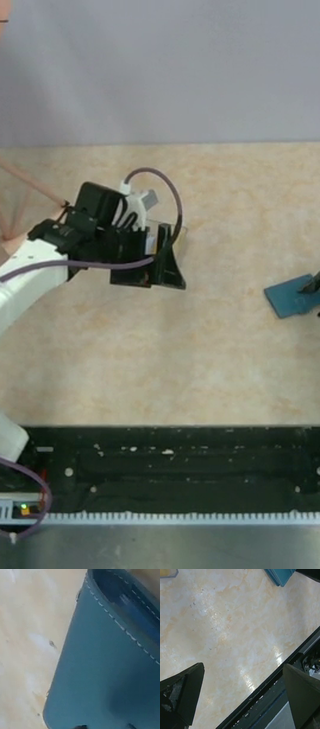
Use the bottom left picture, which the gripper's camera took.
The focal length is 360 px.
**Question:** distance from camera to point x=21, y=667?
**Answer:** That's 24.7 centimetres.

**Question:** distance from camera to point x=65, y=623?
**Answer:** That's 19.3 centimetres.

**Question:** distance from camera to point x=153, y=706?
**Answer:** That's 13.5 centimetres.

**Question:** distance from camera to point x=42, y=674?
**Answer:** That's 23.2 centimetres.

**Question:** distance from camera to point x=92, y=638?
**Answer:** That's 14.8 centimetres.

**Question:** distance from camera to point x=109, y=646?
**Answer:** That's 14.1 centimetres.

